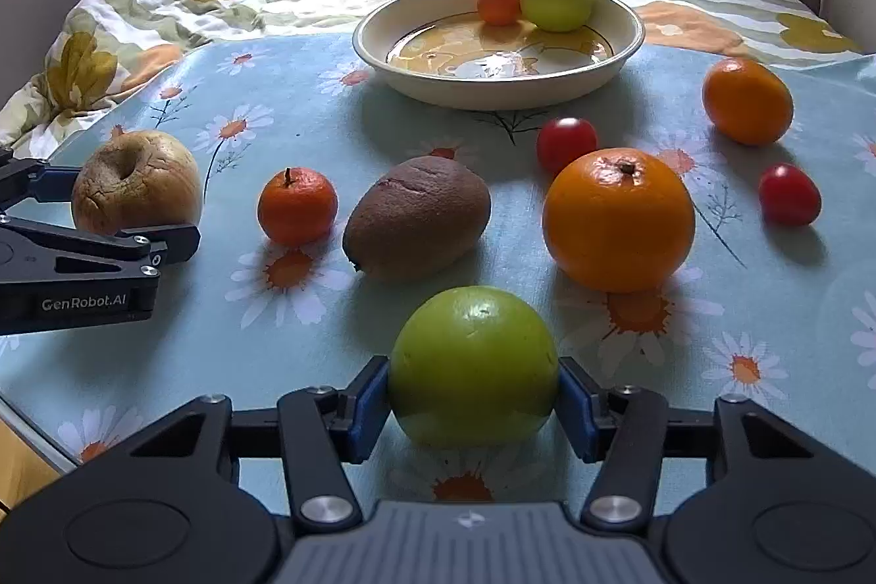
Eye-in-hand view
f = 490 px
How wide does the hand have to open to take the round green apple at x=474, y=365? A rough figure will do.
4 centimeters
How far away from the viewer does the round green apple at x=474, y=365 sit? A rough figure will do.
11 centimeters
